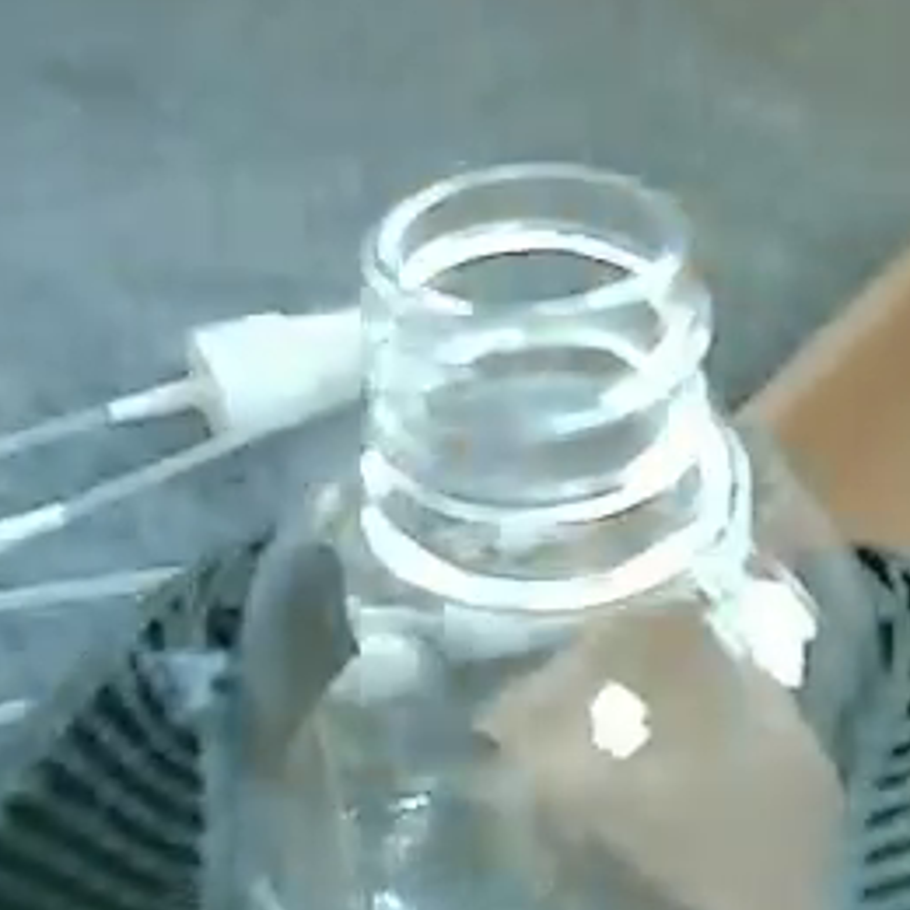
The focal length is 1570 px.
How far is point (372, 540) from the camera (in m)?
0.104
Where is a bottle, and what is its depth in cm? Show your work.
Pixel: (551, 775)
Opposite edges: (246, 633), (869, 633)
Span in the image = 869 - 246 = 623 px
True span ≈ 4.2 cm
Distance from the camera = focal length × true span / span in the image = 1570 × 4.2 / 623 = 10.6 cm
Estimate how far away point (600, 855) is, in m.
0.103
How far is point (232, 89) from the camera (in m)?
0.375
